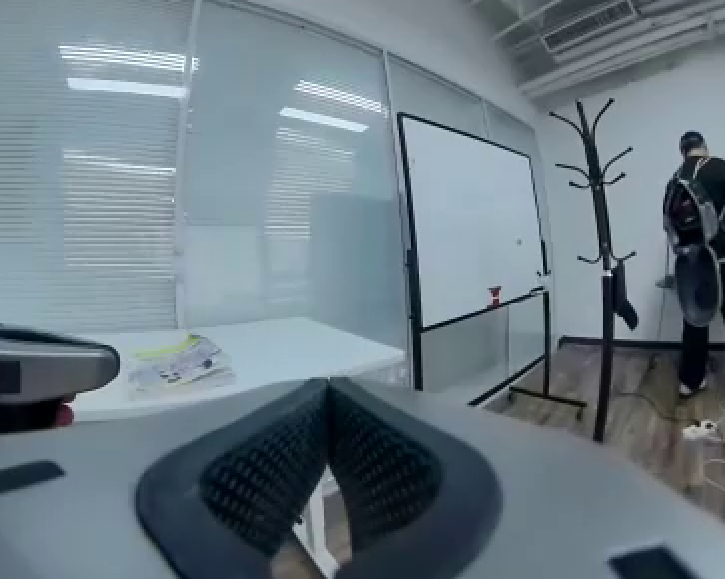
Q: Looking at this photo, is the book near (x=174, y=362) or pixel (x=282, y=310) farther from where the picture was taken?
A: pixel (x=282, y=310)
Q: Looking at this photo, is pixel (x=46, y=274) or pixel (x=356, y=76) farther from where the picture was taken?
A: pixel (x=356, y=76)
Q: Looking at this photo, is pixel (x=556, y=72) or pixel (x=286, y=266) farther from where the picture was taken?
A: pixel (x=556, y=72)
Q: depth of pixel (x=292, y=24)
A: 110.9 centimetres
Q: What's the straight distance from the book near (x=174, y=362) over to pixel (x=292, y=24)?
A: 155.8 centimetres
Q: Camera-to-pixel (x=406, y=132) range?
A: 108.8 centimetres
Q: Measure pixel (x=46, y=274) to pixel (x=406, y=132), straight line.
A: 140.3 centimetres
